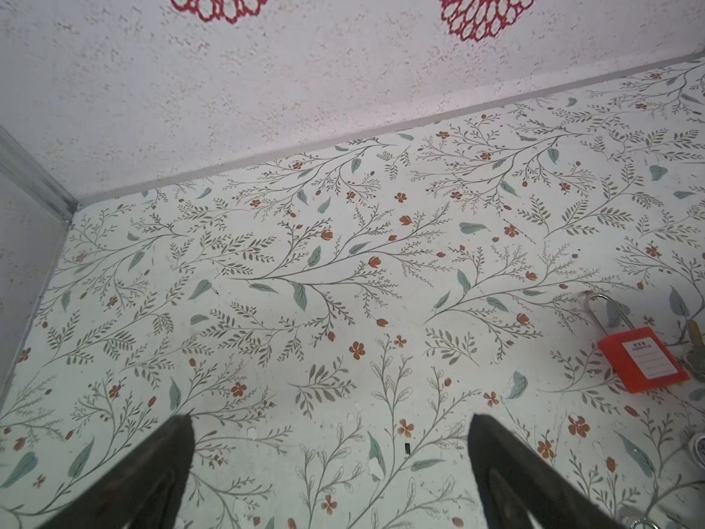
Measured sideways from the fingers, the position of the labelled red padlock at pixel column 644, row 364 is twenty-seven centimetres to the right.
The gripper's remaining advance to be level with the labelled red padlock at pixel column 644, row 364 is twelve centimetres.
